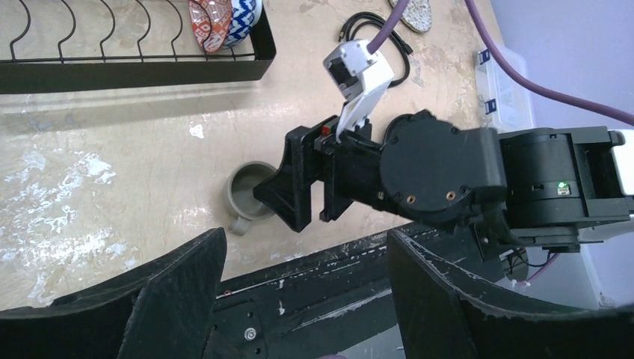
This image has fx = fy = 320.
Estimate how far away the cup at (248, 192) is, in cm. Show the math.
True span ~ 7.9 cm
Endpoints: (247, 230), (250, 161)
Span in the image = sqrt((250 - 247)**2 + (230 - 161)**2) = 69 px
Distance from the camera = focal length * true span / span in the image = 320 * 7.9 / 69 = 36.6 cm
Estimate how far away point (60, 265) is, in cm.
30.1
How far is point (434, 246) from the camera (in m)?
0.530
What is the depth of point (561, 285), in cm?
67.9
